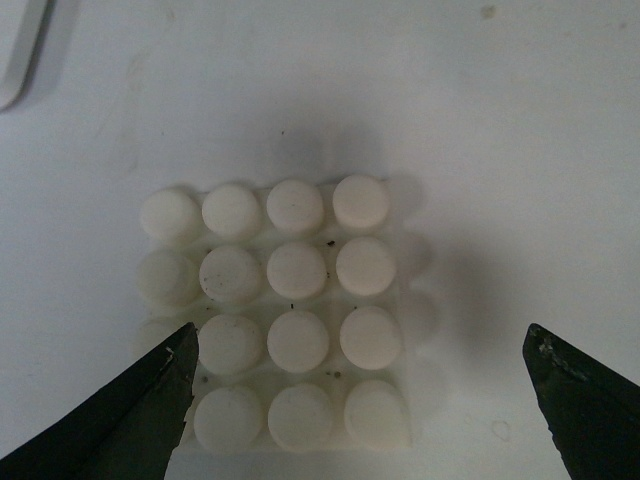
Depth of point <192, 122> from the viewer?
I'd say 0.209 m.
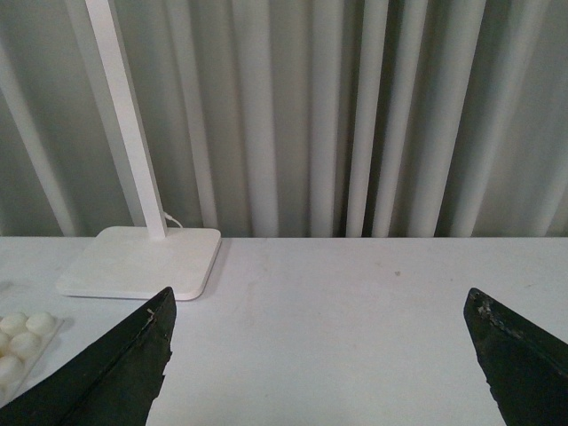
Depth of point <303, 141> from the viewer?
I'd say 0.558 m.
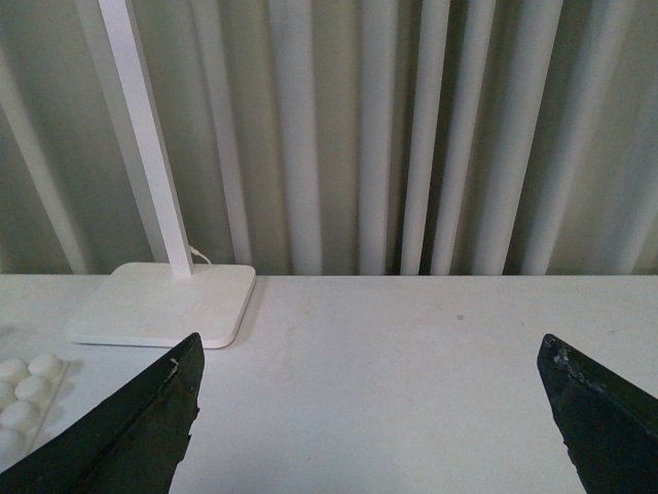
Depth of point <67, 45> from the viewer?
I'd say 0.506 m.
